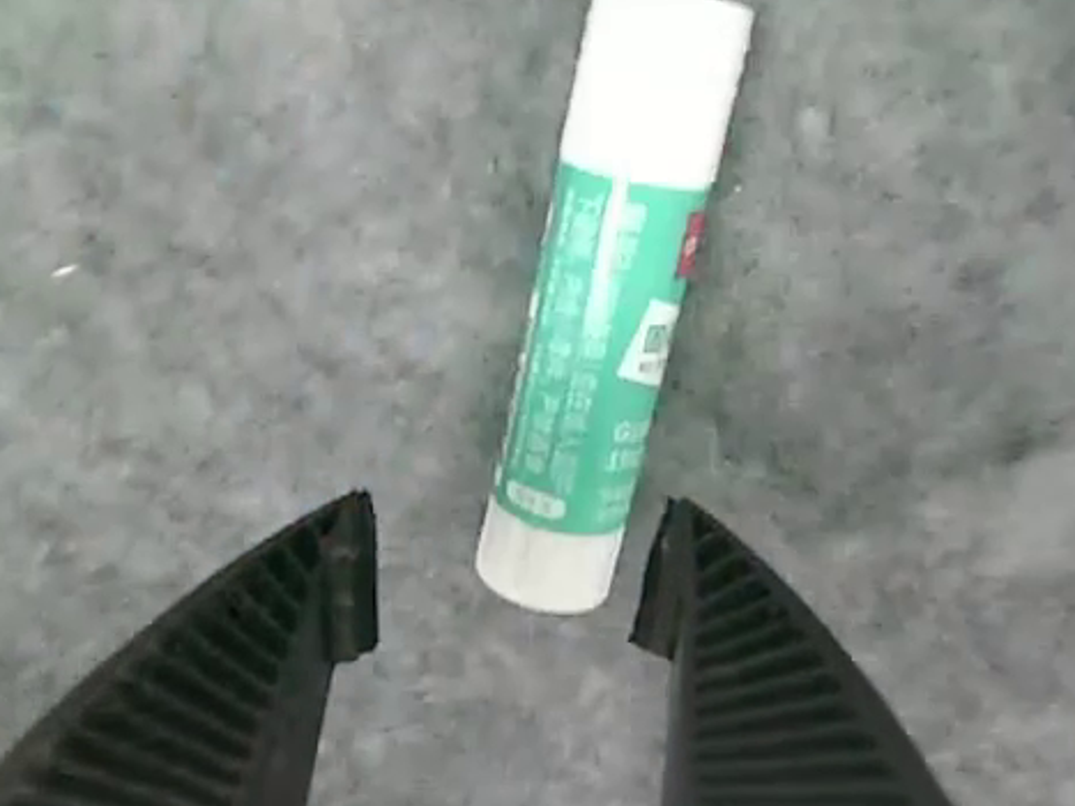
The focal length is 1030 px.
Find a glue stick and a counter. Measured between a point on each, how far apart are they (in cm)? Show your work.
Glue stick: pixel (613, 298), depth ≈ 13.6 cm
Counter: pixel (58, 160), depth ≈ 14.1 cm
Difference across the image ≈ 7.7 cm
Depth difference = 14.1 − 13.6 = 0.5 cm
Total distance = √(difference across the image² + depth difference²) = √(7.7² + 0.5²) = 7.7 cm
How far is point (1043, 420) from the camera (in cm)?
16.0
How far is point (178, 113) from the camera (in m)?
0.139
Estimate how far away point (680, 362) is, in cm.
15.4
